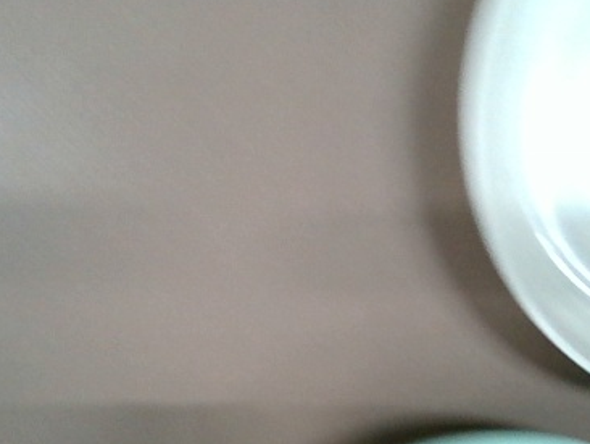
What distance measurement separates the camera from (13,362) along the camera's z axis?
21.3 cm

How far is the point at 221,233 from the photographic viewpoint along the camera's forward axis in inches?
8.40

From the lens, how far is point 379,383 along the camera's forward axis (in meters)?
0.218

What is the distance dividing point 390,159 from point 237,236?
0.058 metres

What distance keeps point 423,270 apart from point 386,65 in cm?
7.0

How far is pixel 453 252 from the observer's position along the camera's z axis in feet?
0.711

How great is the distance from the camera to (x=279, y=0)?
211 millimetres

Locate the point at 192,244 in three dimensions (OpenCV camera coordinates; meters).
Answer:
(-0.035, 0.008, 0.213)

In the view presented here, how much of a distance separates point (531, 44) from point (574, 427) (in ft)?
0.447

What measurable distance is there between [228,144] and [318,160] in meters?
0.031

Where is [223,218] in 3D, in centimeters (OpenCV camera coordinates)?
(-2.4, -0.1, 21.3)

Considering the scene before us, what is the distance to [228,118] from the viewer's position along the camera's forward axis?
0.695 ft

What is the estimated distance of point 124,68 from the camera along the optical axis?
0.210m

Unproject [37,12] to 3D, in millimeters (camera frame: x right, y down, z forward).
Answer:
(-82, -66, 208)

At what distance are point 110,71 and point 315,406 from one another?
13.2 centimetres

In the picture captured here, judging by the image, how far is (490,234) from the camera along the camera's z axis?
200 mm

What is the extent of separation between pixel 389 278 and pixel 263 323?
0.152ft

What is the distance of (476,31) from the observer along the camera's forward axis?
0.210m
